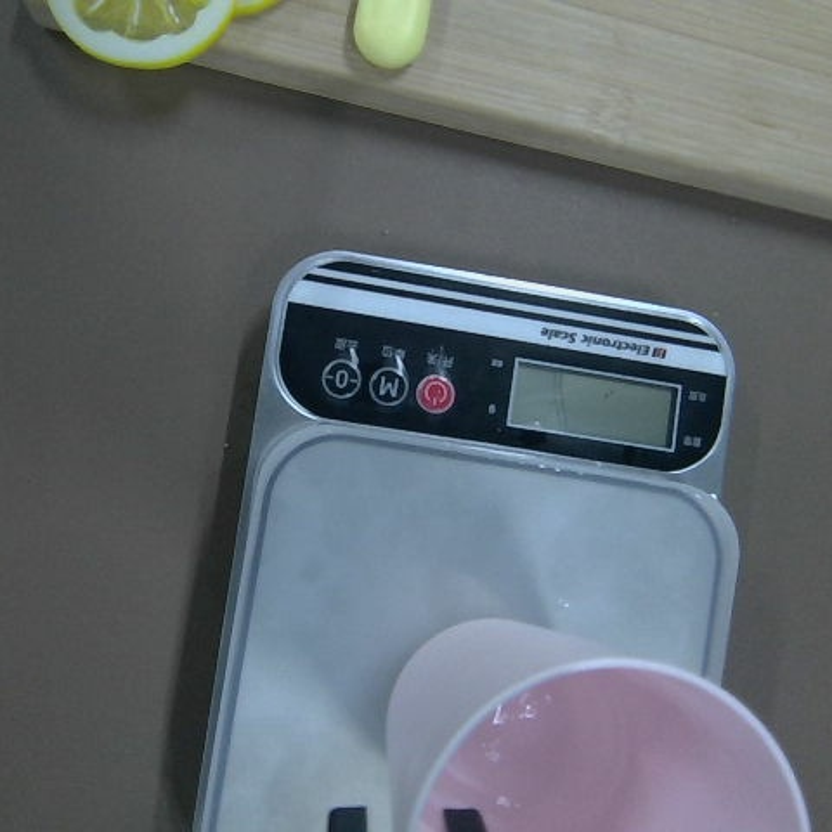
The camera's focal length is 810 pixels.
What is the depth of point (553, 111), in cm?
25.6
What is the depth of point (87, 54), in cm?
25.7
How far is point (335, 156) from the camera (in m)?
0.265
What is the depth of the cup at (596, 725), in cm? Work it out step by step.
Real span: about 8.7 cm
Opposite edges: (387, 725), (761, 725)
Apparent span = 761 - 387 = 374 px
Depth = focal length * real span / apparent span = 810 * 8.7 / 374 = 18.8 cm
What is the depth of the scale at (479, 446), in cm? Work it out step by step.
Real span: about 14.5 cm
Opposite edges: (239, 536), (730, 610)
Apparent span = sqrt((730 - 239)^2 + (610 - 536)^2) = 497 px
Depth = focal length * real span / apparent span = 810 * 14.5 / 497 = 23.6 cm
